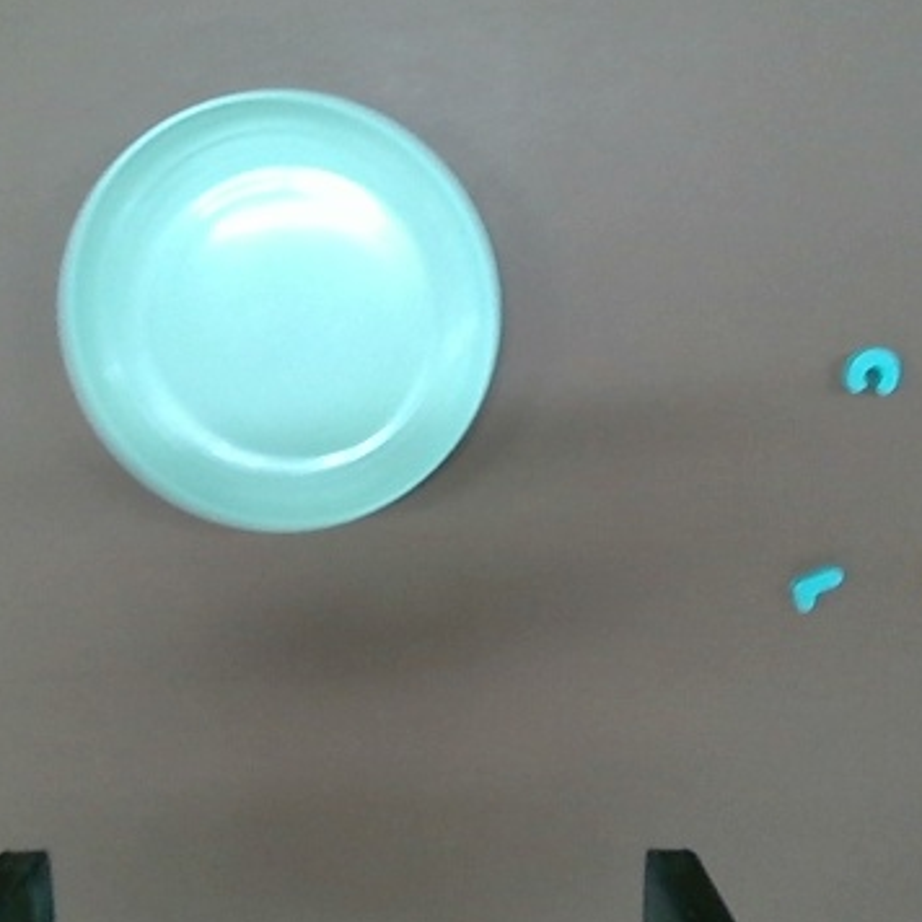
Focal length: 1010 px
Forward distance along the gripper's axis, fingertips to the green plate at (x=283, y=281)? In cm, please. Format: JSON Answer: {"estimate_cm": 32.0}
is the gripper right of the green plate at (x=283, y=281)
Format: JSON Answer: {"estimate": true}
